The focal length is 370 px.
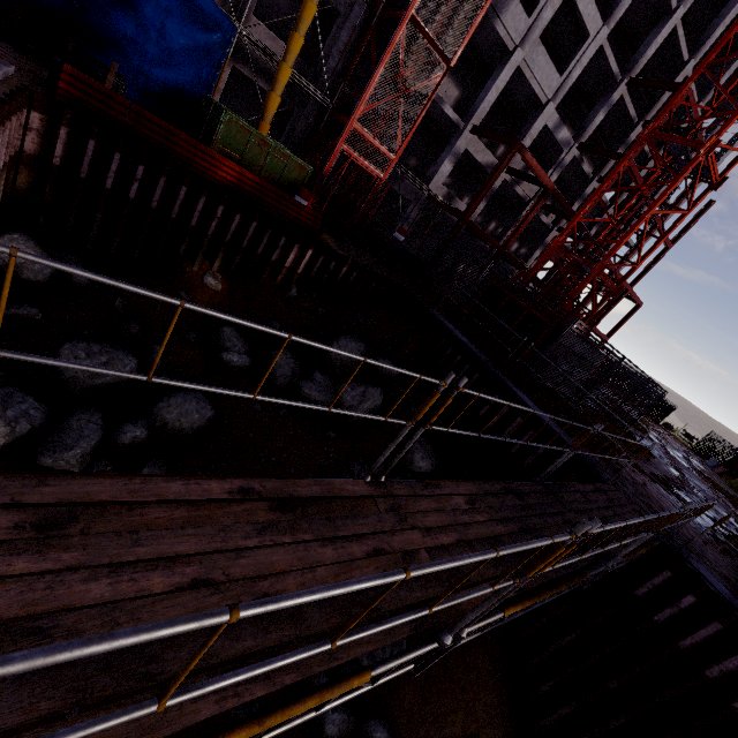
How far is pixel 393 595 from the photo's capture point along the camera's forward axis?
9.03 feet

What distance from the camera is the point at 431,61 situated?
16.1 metres

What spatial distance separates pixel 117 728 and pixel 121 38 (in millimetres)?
16982

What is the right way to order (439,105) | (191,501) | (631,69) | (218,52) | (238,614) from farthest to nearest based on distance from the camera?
(631,69) > (439,105) > (218,52) > (191,501) > (238,614)

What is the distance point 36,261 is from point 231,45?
58.7 ft

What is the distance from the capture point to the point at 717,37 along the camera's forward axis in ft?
84.7

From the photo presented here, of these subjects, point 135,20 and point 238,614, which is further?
point 135,20

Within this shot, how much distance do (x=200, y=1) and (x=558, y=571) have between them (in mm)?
17542

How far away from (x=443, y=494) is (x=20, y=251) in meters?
4.10

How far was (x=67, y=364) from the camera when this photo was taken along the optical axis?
1.79 m

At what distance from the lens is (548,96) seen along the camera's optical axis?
69.4 ft

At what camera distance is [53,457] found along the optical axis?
6.93 metres

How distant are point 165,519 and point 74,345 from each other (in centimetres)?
763

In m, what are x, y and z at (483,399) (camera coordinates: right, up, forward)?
(3.66, -0.97, 11.77)

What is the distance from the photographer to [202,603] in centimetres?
201

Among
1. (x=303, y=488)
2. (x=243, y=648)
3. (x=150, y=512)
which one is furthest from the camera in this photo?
(x=303, y=488)

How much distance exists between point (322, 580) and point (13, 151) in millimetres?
10420

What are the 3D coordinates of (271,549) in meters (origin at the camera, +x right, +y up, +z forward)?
(-0.66, -1.22, 2.48)

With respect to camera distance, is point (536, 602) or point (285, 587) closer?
point (285, 587)

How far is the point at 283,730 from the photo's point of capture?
2.20m

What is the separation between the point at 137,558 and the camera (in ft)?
6.59

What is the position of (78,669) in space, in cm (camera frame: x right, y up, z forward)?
(-123, -127, 156)

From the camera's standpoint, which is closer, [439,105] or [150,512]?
[150,512]
